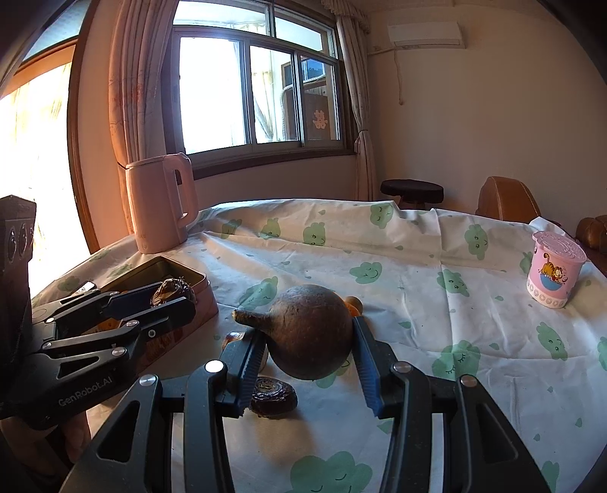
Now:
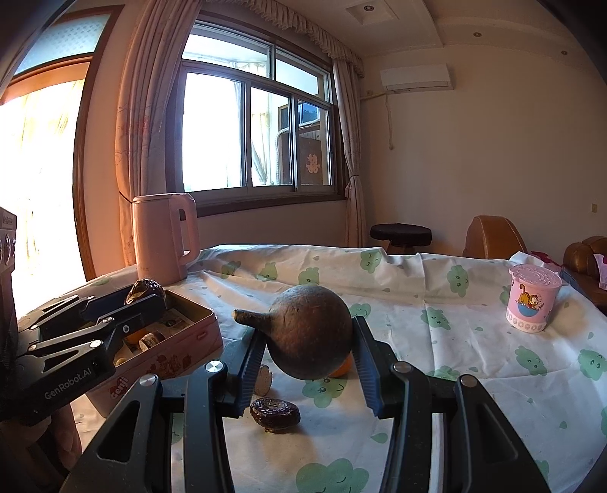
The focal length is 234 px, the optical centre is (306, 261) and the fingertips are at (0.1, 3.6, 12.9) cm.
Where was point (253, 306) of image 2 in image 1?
[253, 267]
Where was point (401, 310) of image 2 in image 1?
[415, 271]
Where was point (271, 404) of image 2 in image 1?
[264, 387]
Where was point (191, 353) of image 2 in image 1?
[183, 328]
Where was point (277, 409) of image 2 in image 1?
[270, 393]
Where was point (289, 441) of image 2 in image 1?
[285, 427]
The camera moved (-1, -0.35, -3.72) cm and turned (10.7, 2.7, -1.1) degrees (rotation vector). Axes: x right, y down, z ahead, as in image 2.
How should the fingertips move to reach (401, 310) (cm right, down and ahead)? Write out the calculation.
Match in image 1: (415, 271)
Lens distortion: small
Corrected for the turn = (415, 271) rotated by (-10.7, -2.7, 1.1) degrees = (404, 317)
Shift in y = 317 - 310 = 7 px, too small to triangulate
Depth ≈ 34.6 cm
Right of the camera ≈ 15.3 cm
Down from the camera ≈ 7.9 cm
From the fingertips = (right, down, depth) - fingertips = (15.3, 7.9, 34.6) - (0.1, 3.6, 12.9) = (15.2, 4.3, 21.7) cm
If I closed now, would that point be between the fingertips? no
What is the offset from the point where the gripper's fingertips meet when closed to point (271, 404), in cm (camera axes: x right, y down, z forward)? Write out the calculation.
Match in image 1: (264, 387)
Lens distortion: too large to triangulate
Depth ≈ 16.5 cm
Right of the camera ≈ -2.8 cm
Down from the camera ≈ 11.9 cm
From the fingertips = (right, down, depth) - fingertips = (-2.8, 11.9, 16.5) - (0.1, 3.6, 12.9) = (-2.9, 8.3, 3.6) cm
If I closed now, would that point be between the fingertips? no
